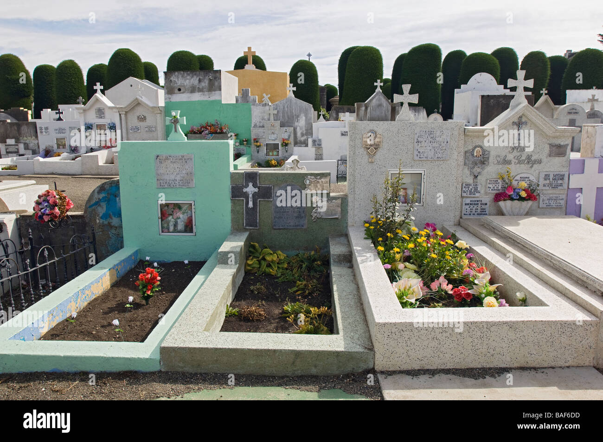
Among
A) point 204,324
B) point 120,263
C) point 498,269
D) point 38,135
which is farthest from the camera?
point 38,135

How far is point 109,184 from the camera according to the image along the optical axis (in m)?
7.05

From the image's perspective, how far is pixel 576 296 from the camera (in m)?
3.86

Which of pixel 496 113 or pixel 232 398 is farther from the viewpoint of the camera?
pixel 496 113

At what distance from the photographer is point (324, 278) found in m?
5.97

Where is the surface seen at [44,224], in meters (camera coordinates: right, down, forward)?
(-4.06, 0.05, 7.16)

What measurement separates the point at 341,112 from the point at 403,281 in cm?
1724

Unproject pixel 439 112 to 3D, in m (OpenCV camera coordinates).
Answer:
(7.10, -5.58, 23.41)

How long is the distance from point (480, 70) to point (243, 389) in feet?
75.6

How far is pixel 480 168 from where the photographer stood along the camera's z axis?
6621 mm

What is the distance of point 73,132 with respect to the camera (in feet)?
61.4

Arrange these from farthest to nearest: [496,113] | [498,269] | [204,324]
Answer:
[496,113]
[498,269]
[204,324]

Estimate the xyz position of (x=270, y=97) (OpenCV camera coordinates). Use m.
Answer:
(-1.78, -7.14, 26.16)

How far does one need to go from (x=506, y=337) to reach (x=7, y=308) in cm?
598

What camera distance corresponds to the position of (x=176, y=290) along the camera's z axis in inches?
227

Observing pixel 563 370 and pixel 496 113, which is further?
pixel 496 113

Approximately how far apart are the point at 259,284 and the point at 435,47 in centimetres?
2118

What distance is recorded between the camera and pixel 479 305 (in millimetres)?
4480

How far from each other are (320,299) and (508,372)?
2310 millimetres

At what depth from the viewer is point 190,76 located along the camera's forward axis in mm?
16375

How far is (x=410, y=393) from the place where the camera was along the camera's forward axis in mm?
3342

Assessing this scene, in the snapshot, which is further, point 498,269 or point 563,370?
point 498,269

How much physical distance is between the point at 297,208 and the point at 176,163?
6.30 feet
